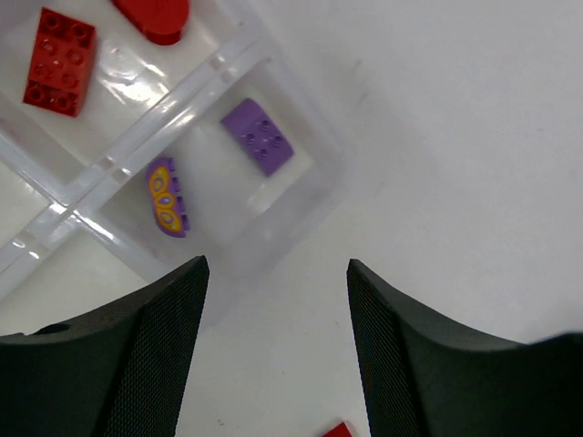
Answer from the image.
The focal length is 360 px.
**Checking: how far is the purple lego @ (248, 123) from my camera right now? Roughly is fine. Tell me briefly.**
Depth: 11 in.

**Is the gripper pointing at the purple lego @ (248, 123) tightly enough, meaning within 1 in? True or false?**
False.

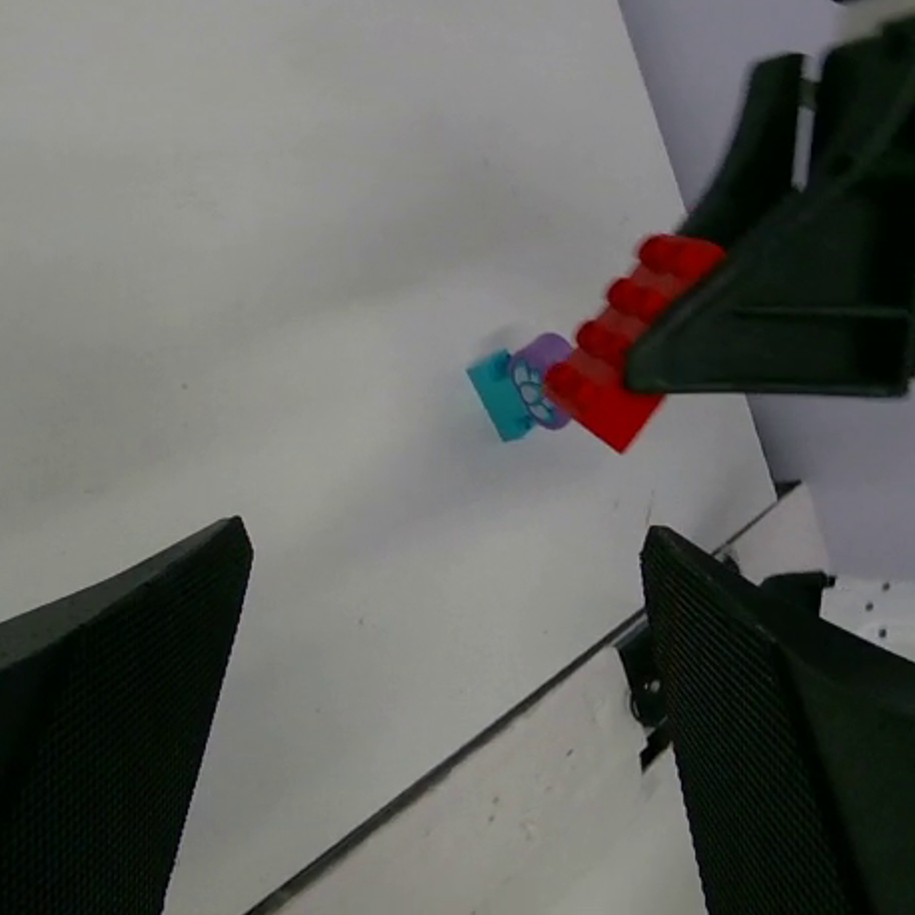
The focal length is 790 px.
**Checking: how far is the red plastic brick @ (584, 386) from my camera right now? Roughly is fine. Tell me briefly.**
Depth: 9 in.

